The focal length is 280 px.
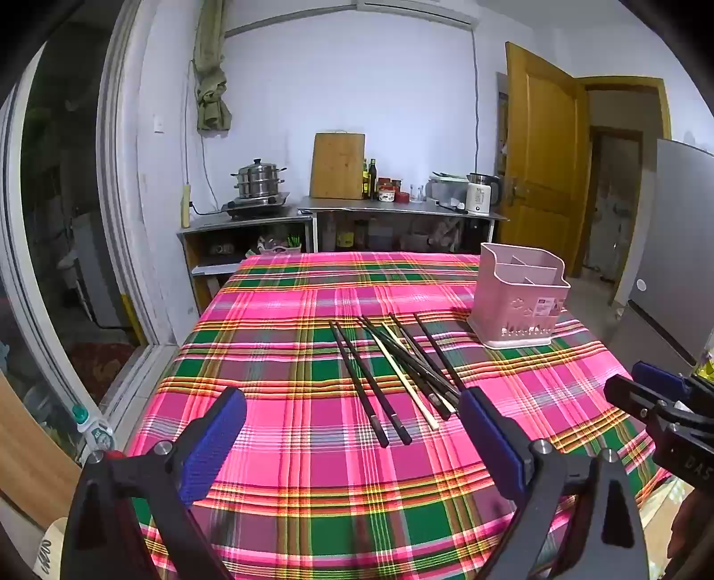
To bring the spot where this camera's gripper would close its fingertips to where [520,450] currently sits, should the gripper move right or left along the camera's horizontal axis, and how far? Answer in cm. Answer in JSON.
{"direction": "right", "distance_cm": 5.0}

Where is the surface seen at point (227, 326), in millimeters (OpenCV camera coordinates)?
(-212, 25, 425)

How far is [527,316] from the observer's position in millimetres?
362

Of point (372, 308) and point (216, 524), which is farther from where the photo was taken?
point (372, 308)

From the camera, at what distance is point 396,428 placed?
0.270m

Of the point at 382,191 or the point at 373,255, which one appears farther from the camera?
the point at 382,191

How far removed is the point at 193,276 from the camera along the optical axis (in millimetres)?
1375

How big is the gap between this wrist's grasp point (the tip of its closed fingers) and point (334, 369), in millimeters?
226

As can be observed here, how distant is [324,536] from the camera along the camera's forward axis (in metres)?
0.170

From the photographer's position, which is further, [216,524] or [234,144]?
[234,144]

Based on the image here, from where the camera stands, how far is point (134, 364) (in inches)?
42.35

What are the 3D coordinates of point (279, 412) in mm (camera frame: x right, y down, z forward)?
(-84, 113, 287)

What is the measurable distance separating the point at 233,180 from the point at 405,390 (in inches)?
70.70

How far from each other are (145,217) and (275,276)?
897 millimetres

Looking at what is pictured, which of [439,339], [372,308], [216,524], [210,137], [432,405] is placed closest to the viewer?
[216,524]

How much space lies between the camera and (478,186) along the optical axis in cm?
128.5

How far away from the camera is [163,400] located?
27.5 cm

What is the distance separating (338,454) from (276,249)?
1270 mm

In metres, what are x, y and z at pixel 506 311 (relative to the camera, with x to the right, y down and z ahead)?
(0.222, -0.001, 0.356)

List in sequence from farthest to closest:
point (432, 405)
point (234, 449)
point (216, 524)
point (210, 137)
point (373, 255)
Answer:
point (210, 137) → point (373, 255) → point (432, 405) → point (234, 449) → point (216, 524)

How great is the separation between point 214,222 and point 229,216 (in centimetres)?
8.9

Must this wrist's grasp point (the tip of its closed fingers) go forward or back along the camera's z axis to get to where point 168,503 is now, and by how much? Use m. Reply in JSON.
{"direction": "back", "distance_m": 0.088}

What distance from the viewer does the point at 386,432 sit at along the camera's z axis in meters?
0.268

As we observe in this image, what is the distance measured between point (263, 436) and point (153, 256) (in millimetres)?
1215

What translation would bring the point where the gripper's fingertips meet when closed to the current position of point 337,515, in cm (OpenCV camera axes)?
(-1.4, 14.0, 5.7)

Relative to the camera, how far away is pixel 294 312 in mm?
467

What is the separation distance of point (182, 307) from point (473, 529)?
159.7 centimetres
